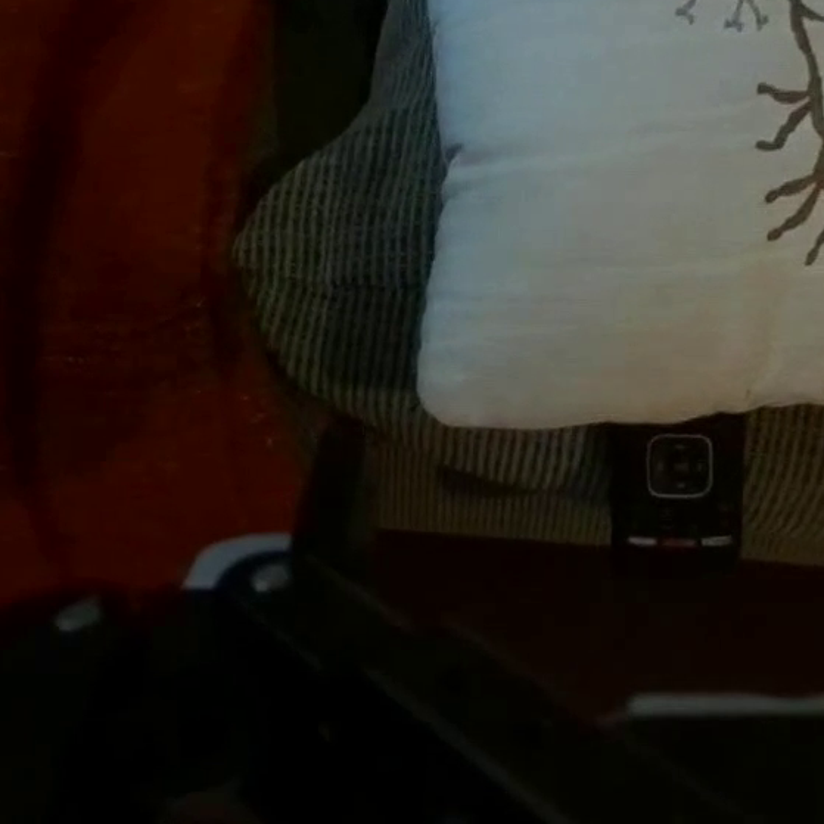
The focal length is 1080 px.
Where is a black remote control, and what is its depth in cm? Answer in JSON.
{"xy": [672, 459], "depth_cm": 42.9}
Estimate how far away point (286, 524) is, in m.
0.44
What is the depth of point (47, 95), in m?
0.47
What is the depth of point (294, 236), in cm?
45.4
